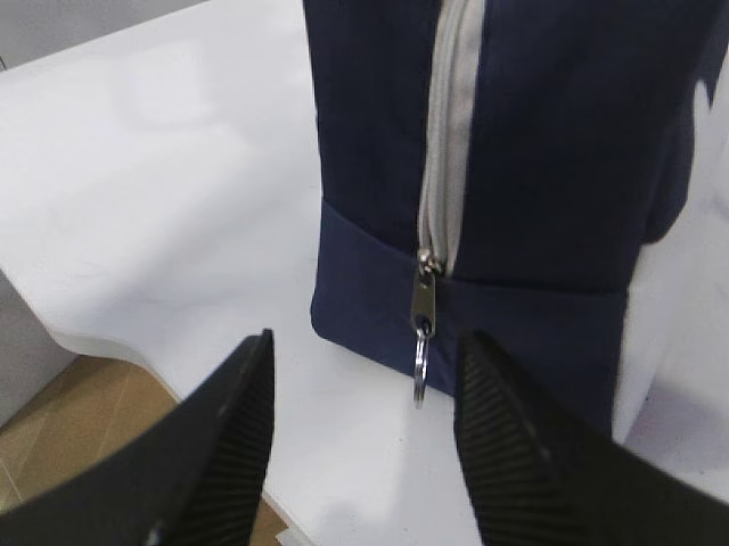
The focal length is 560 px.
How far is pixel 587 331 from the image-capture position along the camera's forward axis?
16.8cm

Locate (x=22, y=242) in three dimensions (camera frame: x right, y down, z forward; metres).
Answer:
(-0.217, -0.006, 0.355)

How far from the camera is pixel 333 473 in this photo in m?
0.224

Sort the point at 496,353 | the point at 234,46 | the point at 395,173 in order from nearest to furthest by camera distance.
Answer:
the point at 496,353 < the point at 395,173 < the point at 234,46

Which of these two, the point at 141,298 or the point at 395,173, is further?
the point at 141,298

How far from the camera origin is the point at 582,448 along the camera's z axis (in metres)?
0.076

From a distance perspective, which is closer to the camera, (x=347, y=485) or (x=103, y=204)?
(x=347, y=485)

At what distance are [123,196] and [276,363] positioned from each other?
19.3cm

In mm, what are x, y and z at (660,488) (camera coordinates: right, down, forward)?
(34, 28, 66)

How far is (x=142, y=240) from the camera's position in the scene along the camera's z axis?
34.7cm

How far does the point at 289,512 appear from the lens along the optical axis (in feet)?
0.709

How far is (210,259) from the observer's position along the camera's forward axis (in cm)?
32.8

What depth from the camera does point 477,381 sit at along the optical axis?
0.100 metres

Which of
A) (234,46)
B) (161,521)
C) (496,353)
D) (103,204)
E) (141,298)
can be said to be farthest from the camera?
(234,46)

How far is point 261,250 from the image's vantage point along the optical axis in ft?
1.085

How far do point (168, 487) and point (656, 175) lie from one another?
12.0 centimetres

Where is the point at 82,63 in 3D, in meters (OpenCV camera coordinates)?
(-0.291, -0.194, 0.577)

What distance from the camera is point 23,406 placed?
117.3 centimetres

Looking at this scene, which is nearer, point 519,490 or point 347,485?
point 519,490

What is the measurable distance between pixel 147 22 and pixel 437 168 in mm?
642

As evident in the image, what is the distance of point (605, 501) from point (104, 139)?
1.539 ft

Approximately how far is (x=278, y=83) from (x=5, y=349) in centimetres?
92.4

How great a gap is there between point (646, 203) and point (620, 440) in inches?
4.26
